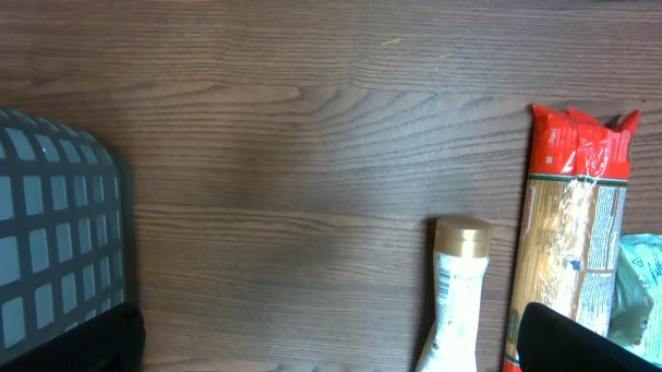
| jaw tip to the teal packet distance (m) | 0.38 |
